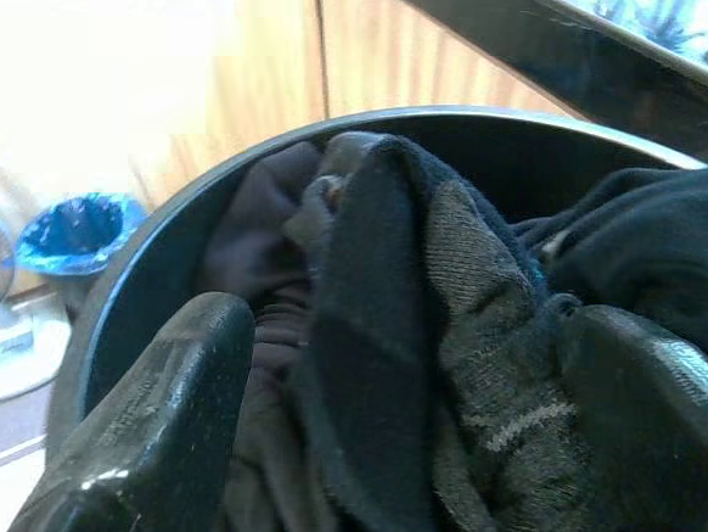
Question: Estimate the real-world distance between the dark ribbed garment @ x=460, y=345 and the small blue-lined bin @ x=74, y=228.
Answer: 120.2 cm.

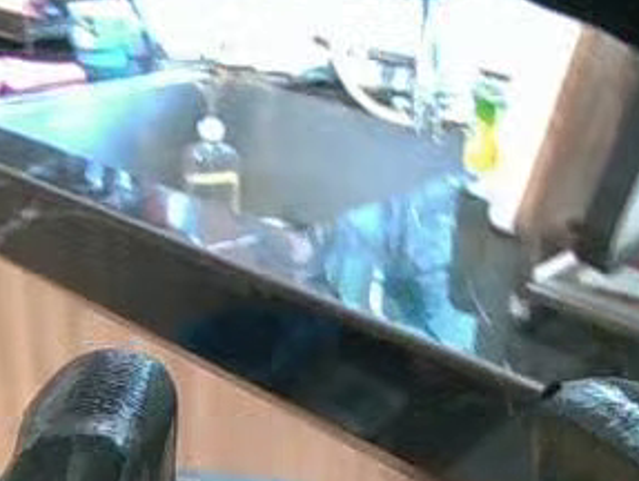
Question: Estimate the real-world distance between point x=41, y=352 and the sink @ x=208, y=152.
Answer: 35.9 cm.

